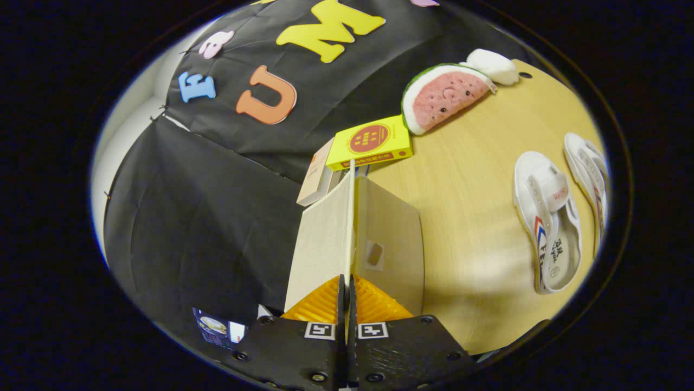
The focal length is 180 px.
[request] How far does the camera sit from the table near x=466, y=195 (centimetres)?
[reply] 27.5 cm.
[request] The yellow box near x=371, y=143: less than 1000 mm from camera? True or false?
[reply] True.
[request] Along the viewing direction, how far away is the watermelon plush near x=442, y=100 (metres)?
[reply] 0.315 m.
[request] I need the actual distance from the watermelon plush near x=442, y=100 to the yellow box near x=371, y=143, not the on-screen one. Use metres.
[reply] 0.251 m.
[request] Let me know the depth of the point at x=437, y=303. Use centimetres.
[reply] 21.4 cm.
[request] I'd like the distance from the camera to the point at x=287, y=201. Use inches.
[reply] 41.1 in.
